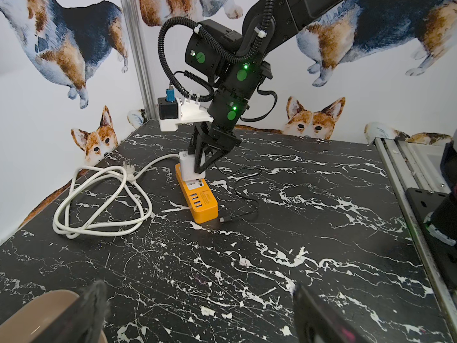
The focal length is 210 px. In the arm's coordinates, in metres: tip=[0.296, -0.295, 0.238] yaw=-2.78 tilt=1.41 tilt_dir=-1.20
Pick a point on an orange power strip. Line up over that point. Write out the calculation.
Orange power strip: at (201, 199)
Going straight down, the gripper lands: below the image
Error right in the image ~ -0.012 m
Error up in the image ~ 0.258 m
Image right, in the arm's axes = (cos(yaw), sin(yaw)) = (cos(-2.78), sin(-2.78)) = (-0.935, -0.354)
Image up, in the arm's axes = (-sin(yaw), cos(yaw)) = (0.354, -0.935)
Move = error right * image right + error up * image up = -0.012 * (-0.935, -0.354) + 0.258 * (0.354, -0.935) = (0.103, -0.237) m
Goal = tip + move = (0.296, -0.295) + (0.103, -0.237) = (0.399, -0.532) m
Length of the move = sqrt(0.103**2 + (-0.237)**2) = 0.258 m
Lined up before moving (within 0.02 m)? 0.258 >= 0.02, so no
